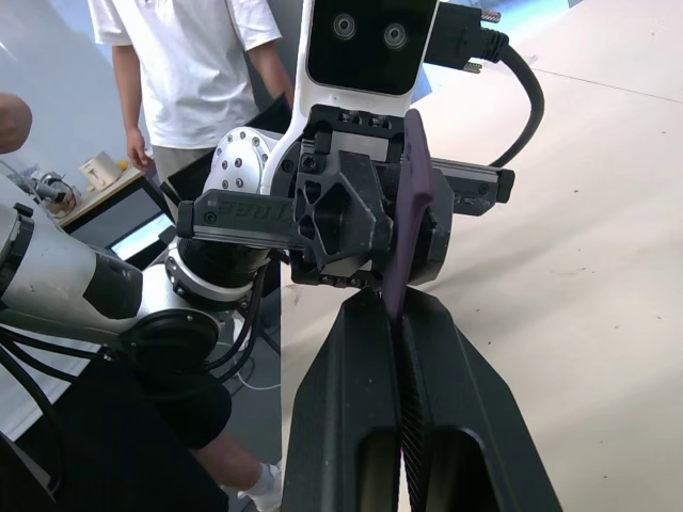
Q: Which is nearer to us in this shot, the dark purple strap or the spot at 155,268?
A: the dark purple strap
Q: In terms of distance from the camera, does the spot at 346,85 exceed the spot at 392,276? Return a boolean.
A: true
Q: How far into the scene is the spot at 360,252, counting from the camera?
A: approx. 8.7 centimeters
